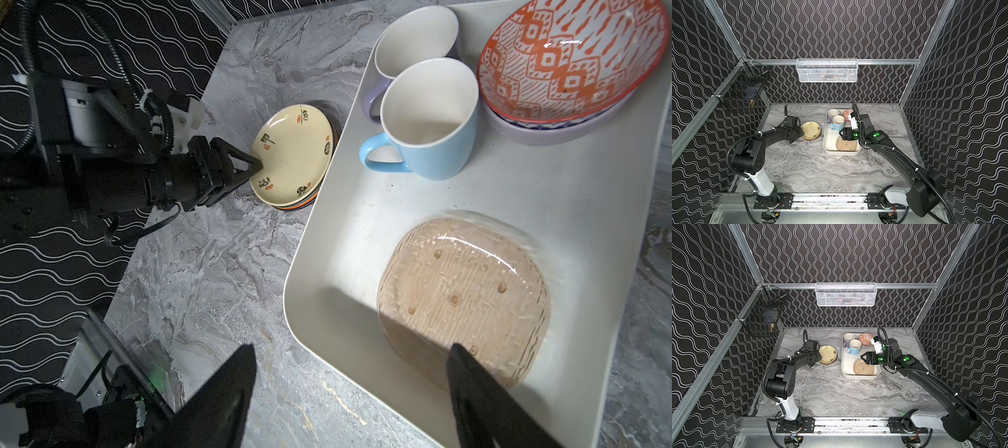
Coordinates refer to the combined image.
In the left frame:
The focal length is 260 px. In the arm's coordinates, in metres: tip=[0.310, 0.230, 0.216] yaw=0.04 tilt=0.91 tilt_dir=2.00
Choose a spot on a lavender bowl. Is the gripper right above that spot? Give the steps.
Lavender bowl: at (553, 135)
Spot straight below the gripper: (433, 328)
Gap right in the image ≈ 0.123 m
Gap up in the image ≈ 0.142 m
Image right, in the arm's axes = (cos(yaw), sin(yaw)) = (cos(0.04), sin(0.04)) = (0.999, 0.040)
Image up, in the arm's axes = (-sin(yaw), cos(yaw)) = (-0.040, 0.999)
Move = gap right * image right + gap up * image up = 0.123 * (0.999, 0.040) + 0.142 * (-0.040, 0.999) = (0.117, 0.147) m
New position = tip + move = (0.310, 0.230) + (0.117, 0.147) = (0.427, 0.377) m
Distance to move = sqrt(0.117^2 + 0.147^2) = 0.188 m
Lined up (within 0.02 m)? 0.188 >= 0.02, so no
